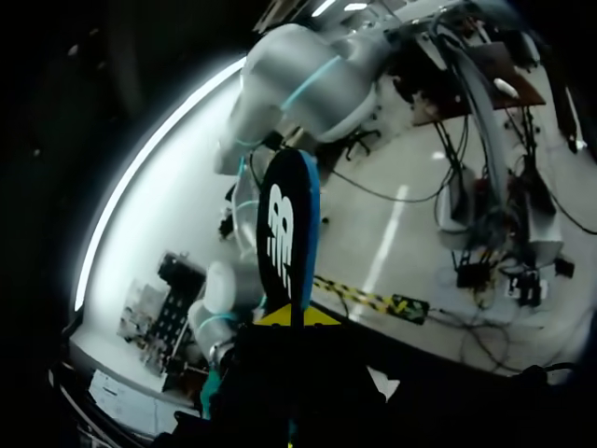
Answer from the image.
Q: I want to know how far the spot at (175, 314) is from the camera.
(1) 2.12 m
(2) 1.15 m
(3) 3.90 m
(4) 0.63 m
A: (1) 2.12 m
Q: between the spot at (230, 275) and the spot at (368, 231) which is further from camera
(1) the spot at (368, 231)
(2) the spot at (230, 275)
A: (1) the spot at (368, 231)
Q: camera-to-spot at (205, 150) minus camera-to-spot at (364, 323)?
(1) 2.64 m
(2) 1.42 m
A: (2) 1.42 m
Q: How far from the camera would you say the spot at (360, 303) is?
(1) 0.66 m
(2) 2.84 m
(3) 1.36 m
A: (3) 1.36 m
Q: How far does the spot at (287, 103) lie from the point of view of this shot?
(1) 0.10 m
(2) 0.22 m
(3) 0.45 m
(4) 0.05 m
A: (2) 0.22 m
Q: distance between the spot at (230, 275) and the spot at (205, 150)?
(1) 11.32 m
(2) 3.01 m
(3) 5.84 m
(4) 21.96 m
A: (2) 3.01 m
